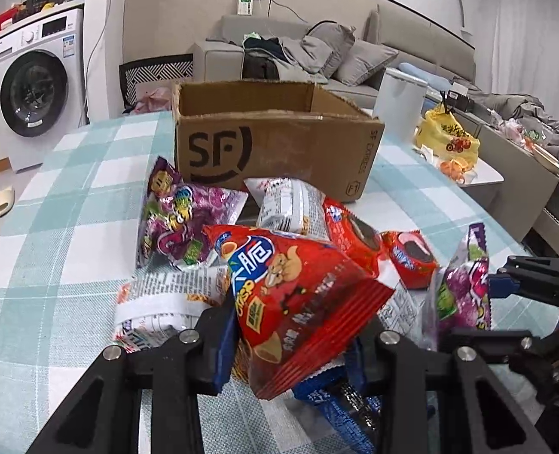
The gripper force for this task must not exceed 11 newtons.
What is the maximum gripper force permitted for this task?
11 newtons
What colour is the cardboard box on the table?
Brown
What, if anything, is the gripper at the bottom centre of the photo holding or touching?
The gripper is holding a shiny red snack packet.
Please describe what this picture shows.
The picture shows a black robotic gripper with several colourful snack packets and a cardboard box on a checked tablecloth, with a sofa and a washing machine in the background.
At what distance from the camera does point (406, 343) appear? Use centimeters.
7.2 cm
Depth estimate for the red snack bag at pixel (297, 293), please. Use centimeters.
7.5 cm
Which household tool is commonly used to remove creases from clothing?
An iron
